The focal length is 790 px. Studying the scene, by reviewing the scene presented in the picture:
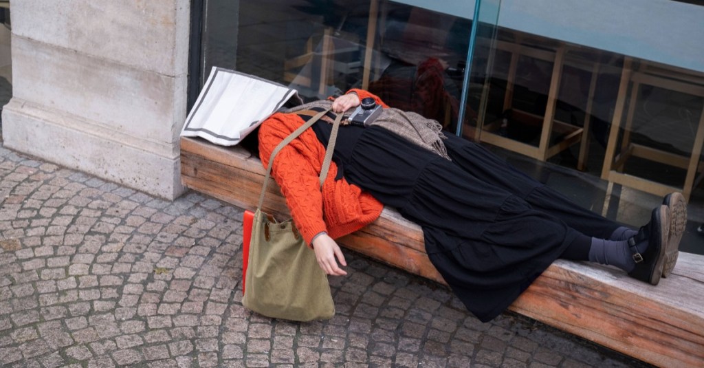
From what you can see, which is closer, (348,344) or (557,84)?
(348,344)

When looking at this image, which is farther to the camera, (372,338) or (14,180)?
(14,180)

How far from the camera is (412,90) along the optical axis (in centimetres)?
520

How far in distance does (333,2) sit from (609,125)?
6.42 ft

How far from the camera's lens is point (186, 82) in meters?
5.22

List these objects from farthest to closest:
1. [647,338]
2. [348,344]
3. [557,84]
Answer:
[557,84]
[348,344]
[647,338]

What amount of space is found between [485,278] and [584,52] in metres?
1.69

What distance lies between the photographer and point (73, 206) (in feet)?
16.7

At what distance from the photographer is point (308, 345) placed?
3947 millimetres

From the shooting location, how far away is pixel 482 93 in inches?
196

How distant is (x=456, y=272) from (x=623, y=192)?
165cm

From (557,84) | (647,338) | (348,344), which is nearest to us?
(647,338)

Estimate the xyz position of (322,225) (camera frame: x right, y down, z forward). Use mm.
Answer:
(-133, 188, 3627)

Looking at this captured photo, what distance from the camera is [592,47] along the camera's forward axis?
4539mm

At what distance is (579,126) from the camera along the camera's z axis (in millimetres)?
4770

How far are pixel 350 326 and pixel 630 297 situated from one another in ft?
4.74

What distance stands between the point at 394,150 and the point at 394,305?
35.0 inches

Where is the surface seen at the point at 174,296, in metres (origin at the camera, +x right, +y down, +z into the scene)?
(-0.95, 0.60, 4.25)

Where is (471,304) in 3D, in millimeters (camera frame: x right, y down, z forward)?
(555, 559, 3691)

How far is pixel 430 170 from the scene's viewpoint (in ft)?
12.8

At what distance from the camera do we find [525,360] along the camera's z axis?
3.98m

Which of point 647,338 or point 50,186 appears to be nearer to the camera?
point 647,338

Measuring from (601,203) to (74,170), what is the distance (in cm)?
357
